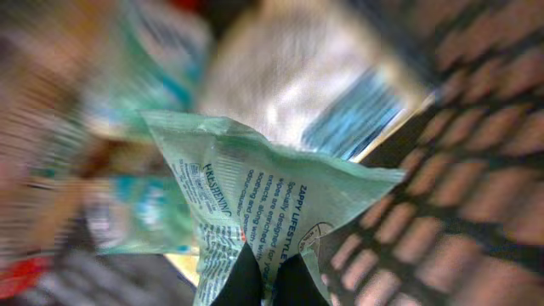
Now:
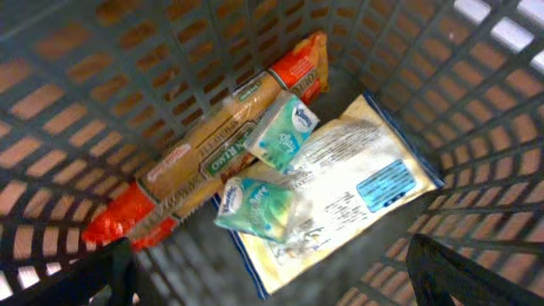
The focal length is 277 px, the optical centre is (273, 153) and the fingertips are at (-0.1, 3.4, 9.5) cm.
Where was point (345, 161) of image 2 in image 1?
[274, 94]
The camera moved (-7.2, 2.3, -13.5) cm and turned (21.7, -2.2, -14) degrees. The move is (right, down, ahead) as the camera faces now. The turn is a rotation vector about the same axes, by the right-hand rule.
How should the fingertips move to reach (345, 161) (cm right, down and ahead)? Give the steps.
Same point in image 1: (274, 94)
Lens distortion: small
Corrected for the turn = (274, 94) rotated by (-21.7, 2.2, 14) degrees = (286, 202)
Disparity in x = 286 - 345 = -59 px
Pixels from centre = 286 - 273 = 13 px
Depth = (focal length * move right - pixels from centre * move ahead) / disparity = (277 * (-7.2) - 13 * (-13.5)) / (-59) = (-1994.4 - (-175.5)) / (-59) = -1818.9 / (-59) = 30.8 cm
Right of the camera = (x - centre x) * depth / focal length = (345 - 273) * 30.8 / 277 = 8.0 cm
Down from the camera = (y - centre y) * depth / focal length = (161 - 153) * 30.8 / 277 = 0.9 cm
Offset = (right, down, depth) - fingertips = (8.0, 0.9, 30.8) - (-0.1, 3.4, 9.5) = (8.1, -2.5, 21.3) cm
Between the fingers? no
